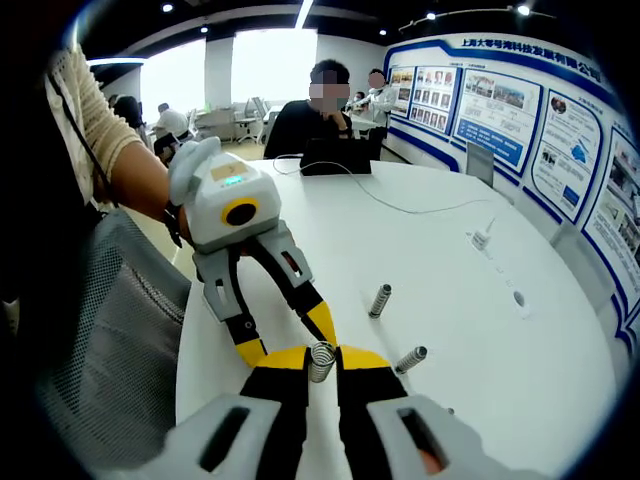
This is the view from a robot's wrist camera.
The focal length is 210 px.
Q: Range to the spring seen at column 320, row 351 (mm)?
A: 116 mm.
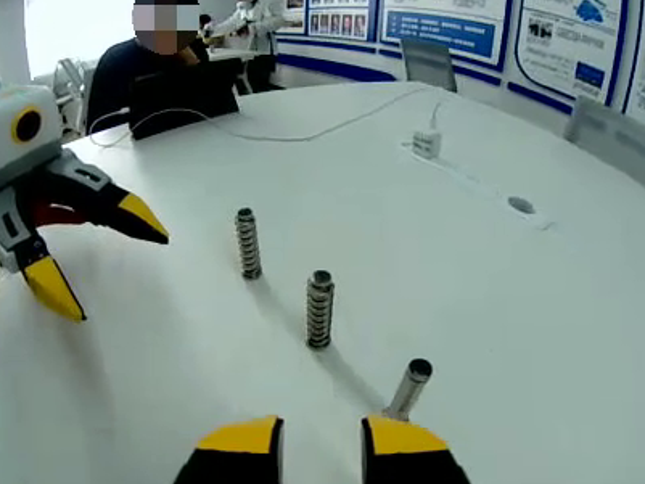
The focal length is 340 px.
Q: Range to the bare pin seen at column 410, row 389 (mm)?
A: 137 mm.
